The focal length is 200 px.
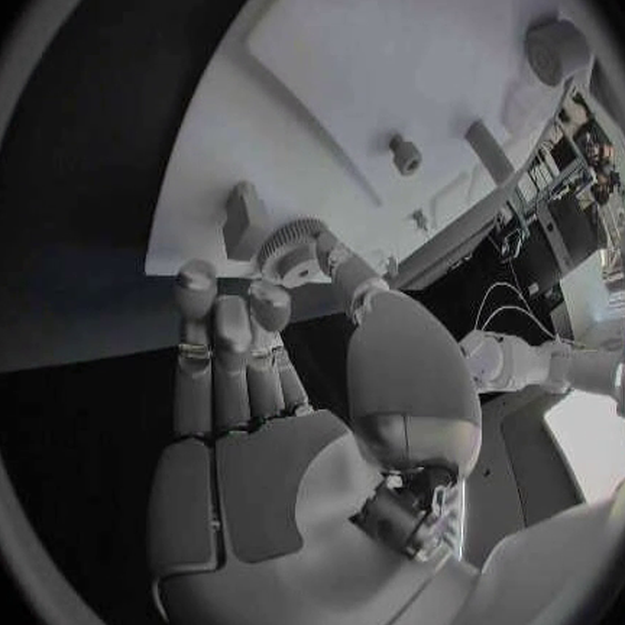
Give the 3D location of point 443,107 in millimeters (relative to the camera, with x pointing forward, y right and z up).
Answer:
(67, 71, 87)

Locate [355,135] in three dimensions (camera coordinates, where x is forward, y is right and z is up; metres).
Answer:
(0.071, 0.019, 0.063)

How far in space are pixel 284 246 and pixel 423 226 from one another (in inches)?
6.52

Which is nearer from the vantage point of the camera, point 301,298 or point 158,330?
point 158,330

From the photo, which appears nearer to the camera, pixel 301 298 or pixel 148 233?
pixel 148 233

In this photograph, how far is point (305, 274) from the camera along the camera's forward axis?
0.15 m

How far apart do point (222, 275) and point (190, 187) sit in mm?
74

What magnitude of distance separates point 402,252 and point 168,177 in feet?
1.10

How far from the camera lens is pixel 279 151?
7.7 centimetres

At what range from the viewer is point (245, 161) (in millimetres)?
74

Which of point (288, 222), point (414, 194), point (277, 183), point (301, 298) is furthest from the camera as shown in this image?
point (301, 298)

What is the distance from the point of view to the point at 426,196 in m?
0.17

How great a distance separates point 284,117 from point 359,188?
7.6cm

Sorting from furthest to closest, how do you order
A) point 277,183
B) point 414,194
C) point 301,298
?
point 301,298
point 414,194
point 277,183

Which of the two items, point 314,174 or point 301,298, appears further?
point 301,298

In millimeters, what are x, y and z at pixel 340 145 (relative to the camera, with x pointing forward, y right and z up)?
(73, 12, 59)

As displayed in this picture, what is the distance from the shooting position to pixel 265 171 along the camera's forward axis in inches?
3.27

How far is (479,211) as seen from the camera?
0.34 m

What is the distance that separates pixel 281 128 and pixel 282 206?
0.142 feet

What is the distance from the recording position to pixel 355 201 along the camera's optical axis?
0.444ft

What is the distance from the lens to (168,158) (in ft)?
0.19

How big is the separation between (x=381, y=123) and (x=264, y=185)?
0.06 meters

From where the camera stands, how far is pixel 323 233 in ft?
0.41
